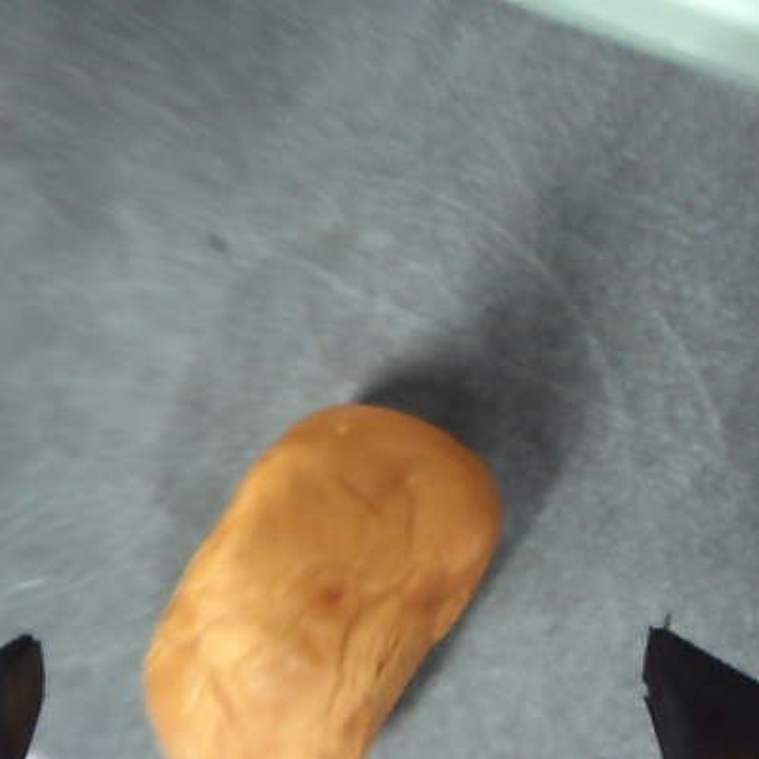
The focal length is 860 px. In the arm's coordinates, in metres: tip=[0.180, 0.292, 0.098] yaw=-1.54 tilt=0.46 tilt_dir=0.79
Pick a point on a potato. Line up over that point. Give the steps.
Potato: pixel (325, 607)
Spot straight below the gripper: (399, 619)
Gap right in the picture ≈ -0.013 m
Gap up in the picture ≈ 0.001 m
Picture right, in the arm's axes = (cos(yaw), sin(yaw)) = (cos(-1.54), sin(-1.54)) = (0.031, -1.000)
Picture up, in the arm's axes = (-sin(yaw), cos(yaw)) = (1.000, 0.031)
Move = gap right * picture right + gap up * picture up = -0.013 * (0.031, -1.000) + 0.001 * (1.000, 0.031) = (0.001, 0.013) m
New position = tip + move = (0.180, 0.292) + (0.001, 0.013) = (0.181, 0.305) m
Distance to move = sqrt(0.001^2 + 0.013^2) = 0.013 m
Lined up to begin with (within 0.02 m)? 0.013 < 0.02, so yes
